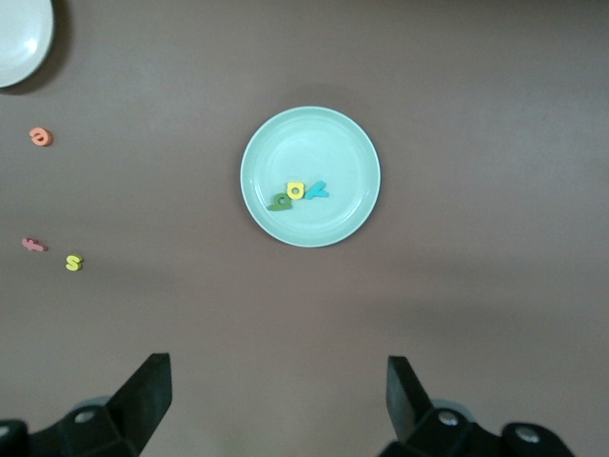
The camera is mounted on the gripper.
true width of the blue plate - 19.7 cm
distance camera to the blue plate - 53.2 cm
